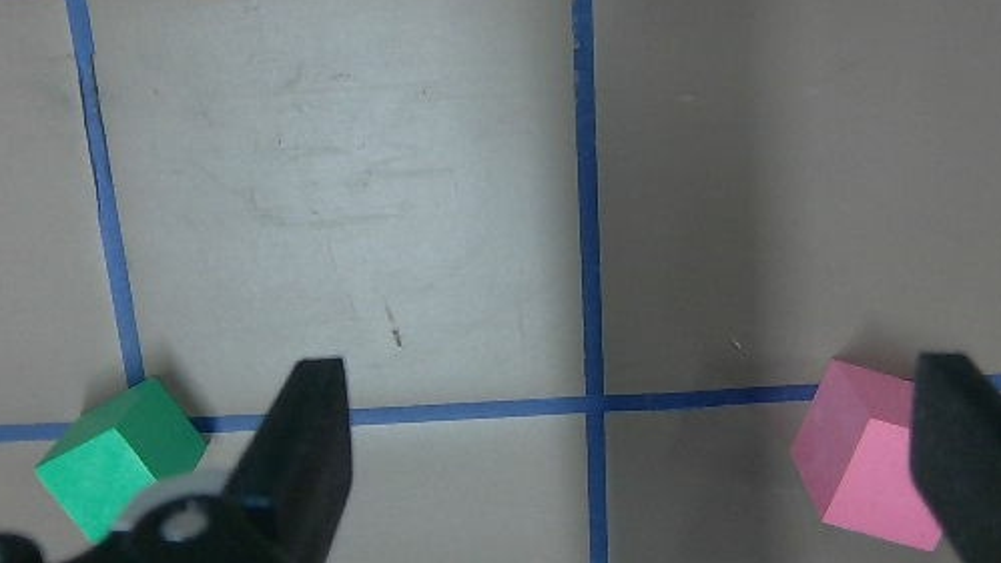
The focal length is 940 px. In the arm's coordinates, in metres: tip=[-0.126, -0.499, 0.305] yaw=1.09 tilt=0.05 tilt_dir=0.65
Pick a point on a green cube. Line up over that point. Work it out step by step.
Green cube: pixel (111, 459)
Going straight down, the gripper lands at: (572, 86)
Offset right in the picture: about -0.227 m
Offset up in the picture: about -0.169 m
Picture right, in the arm's axes = (cos(yaw), sin(yaw)) = (cos(1.09), sin(1.09)) = (0.462, 0.887)
Picture up, in the arm's axes = (-sin(yaw), cos(yaw)) = (-0.887, 0.462)
Move = offset right * picture right + offset up * picture up = -0.227 * (0.462, 0.887) + (-0.169) * (-0.887, 0.462) = (0.045, -0.279) m
Target = tip + move = (-0.126, -0.499) + (0.045, -0.279) = (-0.081, -0.778) m
Length of the move = sqrt(0.045^2 + (-0.279)^2) = 0.283 m
Already lined up (within 0.02 m)? 0.283 >= 0.02, so no
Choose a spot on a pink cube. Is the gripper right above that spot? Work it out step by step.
Pink cube: pixel (867, 475)
Going straight down, the gripper lands at: (572, 86)
Offset right in the picture: about 0.136 m
Offset up in the picture: about -0.183 m
Picture right, in the arm's axes = (cos(yaw), sin(yaw)) = (cos(1.09), sin(1.09)) = (0.462, 0.887)
Picture up, in the arm's axes = (-sin(yaw), cos(yaw)) = (-0.887, 0.462)
Move = offset right * picture right + offset up * picture up = 0.136 * (0.462, 0.887) + (-0.183) * (-0.887, 0.462) = (0.225, 0.036) m
Target = tip + move = (-0.126, -0.499) + (0.225, 0.036) = (0.099, -0.463) m
Length of the move = sqrt(0.225^2 + 0.036^2) = 0.228 m
Lined up (within 0.02 m)? 0.228 >= 0.02, so no
